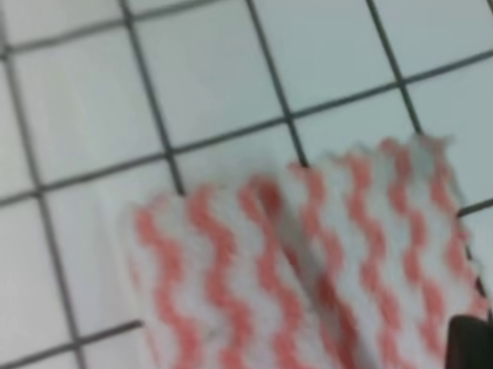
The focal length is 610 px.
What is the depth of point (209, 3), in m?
0.215
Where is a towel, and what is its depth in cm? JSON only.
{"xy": [298, 290], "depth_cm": 21.0}
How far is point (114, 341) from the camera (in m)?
0.194
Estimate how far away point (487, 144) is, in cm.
21.8
